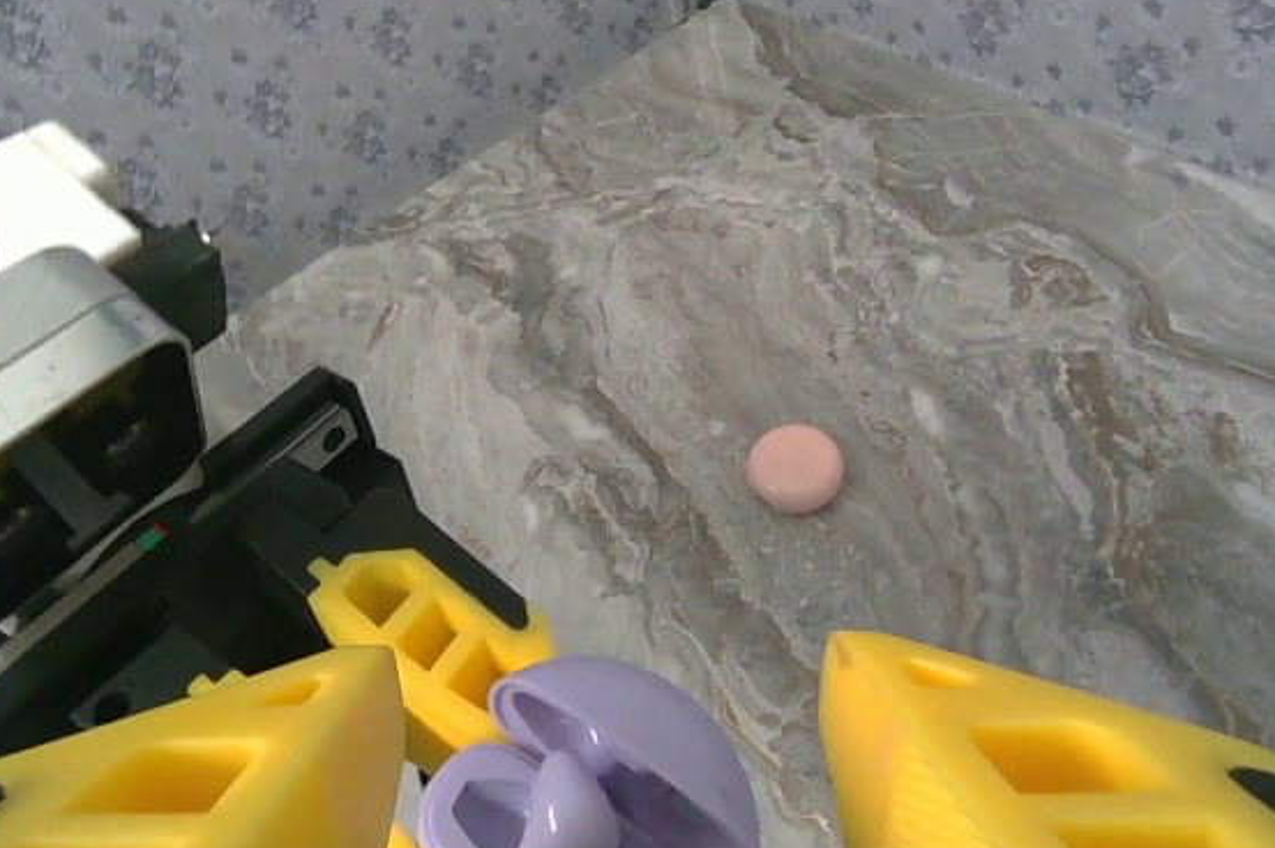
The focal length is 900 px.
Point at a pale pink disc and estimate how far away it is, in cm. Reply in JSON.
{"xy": [794, 464], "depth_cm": 46.5}
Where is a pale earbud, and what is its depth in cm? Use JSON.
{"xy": [568, 839], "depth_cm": 12.4}
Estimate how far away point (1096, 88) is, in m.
0.61
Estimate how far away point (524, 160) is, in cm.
74.1
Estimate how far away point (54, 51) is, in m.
0.60
